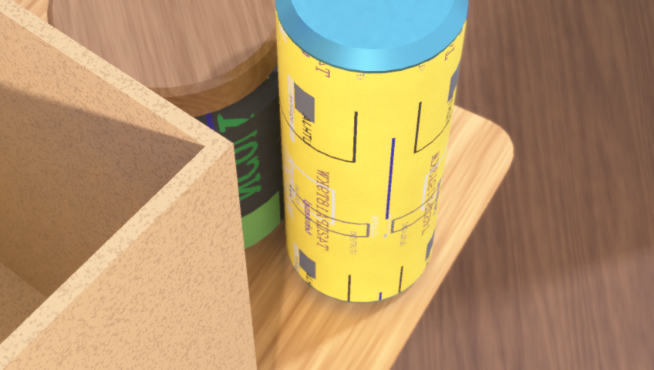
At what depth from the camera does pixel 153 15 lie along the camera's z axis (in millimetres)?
362

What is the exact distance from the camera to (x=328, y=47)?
309mm

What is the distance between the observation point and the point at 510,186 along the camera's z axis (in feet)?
4.431

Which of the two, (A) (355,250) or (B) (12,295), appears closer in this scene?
(A) (355,250)

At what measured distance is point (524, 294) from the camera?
1.271 meters

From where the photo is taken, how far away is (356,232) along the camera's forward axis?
1.226ft

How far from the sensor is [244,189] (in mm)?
393

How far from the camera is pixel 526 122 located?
4.605ft

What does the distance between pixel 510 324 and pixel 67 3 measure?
95.0 cm

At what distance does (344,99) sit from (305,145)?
3.2 cm

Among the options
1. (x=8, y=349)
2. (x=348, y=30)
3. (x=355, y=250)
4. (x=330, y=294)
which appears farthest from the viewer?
(x=330, y=294)

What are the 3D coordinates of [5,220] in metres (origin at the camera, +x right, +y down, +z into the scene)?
(-0.104, 0.012, 0.381)

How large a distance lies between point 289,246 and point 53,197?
0.106 meters

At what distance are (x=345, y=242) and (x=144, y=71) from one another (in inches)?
3.35

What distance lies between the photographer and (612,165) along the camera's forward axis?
1368 mm

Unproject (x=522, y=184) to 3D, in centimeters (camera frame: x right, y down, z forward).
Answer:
(22.5, 0.0, 135.2)

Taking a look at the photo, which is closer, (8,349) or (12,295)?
(8,349)
